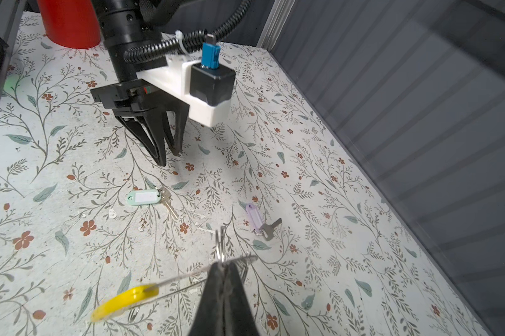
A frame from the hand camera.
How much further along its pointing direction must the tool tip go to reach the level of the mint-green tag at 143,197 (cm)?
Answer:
about 19.3 cm
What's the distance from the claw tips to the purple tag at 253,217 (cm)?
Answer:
about 26.9 cm
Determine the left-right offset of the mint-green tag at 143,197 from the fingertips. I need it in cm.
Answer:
left by 11.7 cm
